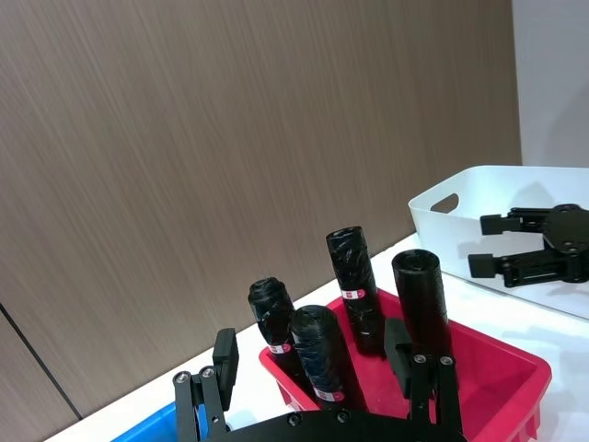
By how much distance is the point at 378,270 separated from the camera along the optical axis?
659 millimetres

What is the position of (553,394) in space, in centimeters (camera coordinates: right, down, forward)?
(25.4, 17.6, 35.4)

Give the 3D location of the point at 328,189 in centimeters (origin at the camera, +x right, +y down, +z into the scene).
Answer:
(5.5, -4.7, 63.1)

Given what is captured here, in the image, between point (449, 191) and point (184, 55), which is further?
point (449, 191)

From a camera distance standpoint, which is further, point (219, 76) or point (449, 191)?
point (449, 191)

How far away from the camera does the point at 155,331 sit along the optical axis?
542 millimetres

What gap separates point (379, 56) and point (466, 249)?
13.99 inches

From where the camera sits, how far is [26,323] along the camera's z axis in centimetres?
46.5

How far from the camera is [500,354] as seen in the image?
339 millimetres

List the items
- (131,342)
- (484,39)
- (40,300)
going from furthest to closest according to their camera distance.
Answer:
(484,39) > (131,342) > (40,300)

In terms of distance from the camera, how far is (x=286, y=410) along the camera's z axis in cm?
43.4

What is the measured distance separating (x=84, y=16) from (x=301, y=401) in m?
0.505

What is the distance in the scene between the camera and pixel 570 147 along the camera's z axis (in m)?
0.746

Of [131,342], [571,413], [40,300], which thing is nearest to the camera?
[571,413]

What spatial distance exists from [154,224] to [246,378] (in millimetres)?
253

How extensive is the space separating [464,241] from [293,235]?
0.266 metres

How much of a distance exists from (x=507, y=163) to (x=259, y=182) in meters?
0.603

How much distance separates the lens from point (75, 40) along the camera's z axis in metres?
0.437

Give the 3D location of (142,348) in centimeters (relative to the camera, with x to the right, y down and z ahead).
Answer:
(-23.0, 19.7, 53.7)

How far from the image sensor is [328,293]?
643 mm

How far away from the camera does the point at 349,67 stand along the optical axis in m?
0.604

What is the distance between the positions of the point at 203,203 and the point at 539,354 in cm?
46.5

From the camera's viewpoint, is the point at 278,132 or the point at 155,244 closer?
the point at 155,244
